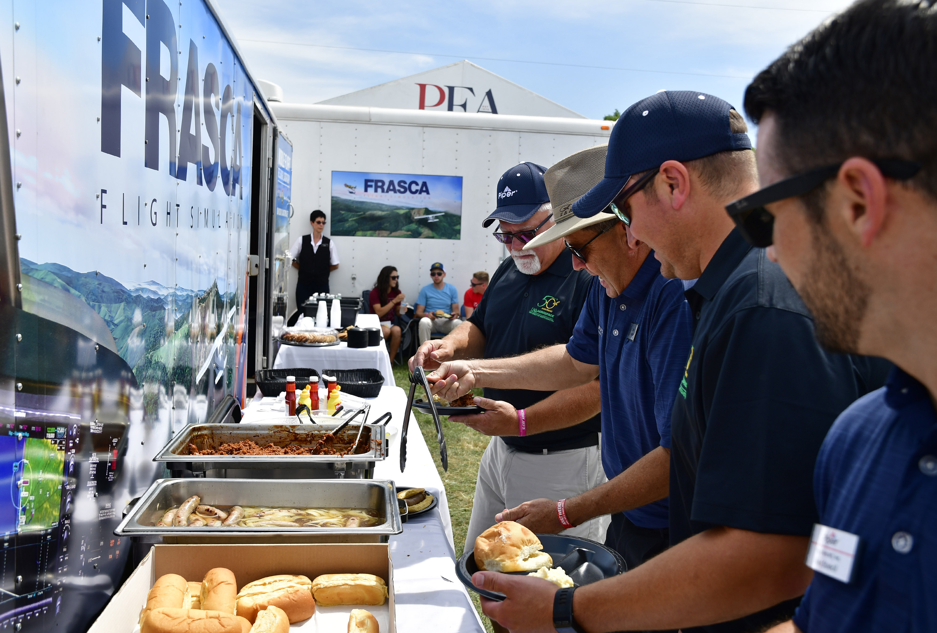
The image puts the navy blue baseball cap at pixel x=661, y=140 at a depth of 1.22 meters.
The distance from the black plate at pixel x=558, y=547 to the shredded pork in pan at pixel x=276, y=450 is 0.73 meters.
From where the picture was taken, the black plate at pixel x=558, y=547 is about 1.47 meters away.
